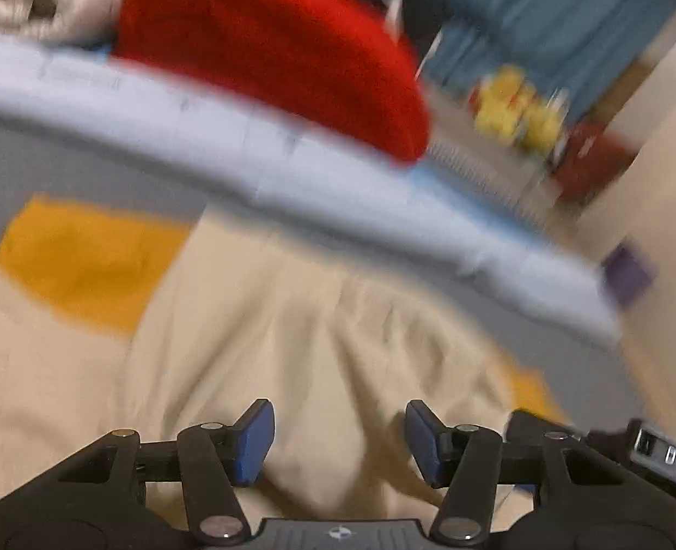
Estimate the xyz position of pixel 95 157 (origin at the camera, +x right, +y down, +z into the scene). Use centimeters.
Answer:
(-26.2, -13.3, 37.4)

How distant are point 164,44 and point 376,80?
0.336 metres

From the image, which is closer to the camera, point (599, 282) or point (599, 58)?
point (599, 282)

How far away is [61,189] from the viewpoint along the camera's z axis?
316mm

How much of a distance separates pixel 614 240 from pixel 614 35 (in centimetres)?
125.0

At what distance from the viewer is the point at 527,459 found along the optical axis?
8.1 centimetres

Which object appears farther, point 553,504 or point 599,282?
point 599,282

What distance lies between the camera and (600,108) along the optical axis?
1.732 metres

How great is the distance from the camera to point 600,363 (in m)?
0.800

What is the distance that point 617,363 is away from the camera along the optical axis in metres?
0.906

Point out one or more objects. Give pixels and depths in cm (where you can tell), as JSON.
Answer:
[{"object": "red garment", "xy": [273, 39], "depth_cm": 52.5}, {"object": "large cream garment", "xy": [299, 339]}]

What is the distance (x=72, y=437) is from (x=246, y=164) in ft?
1.292

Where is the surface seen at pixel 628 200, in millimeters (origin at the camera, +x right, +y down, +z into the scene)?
(1180, -334, 1335)

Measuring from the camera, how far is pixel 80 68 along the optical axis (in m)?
0.423

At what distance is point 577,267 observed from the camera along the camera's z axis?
1019 mm

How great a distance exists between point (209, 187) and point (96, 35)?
1.249 ft

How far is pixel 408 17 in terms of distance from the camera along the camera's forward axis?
28.79 inches

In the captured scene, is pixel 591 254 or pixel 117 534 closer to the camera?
pixel 117 534
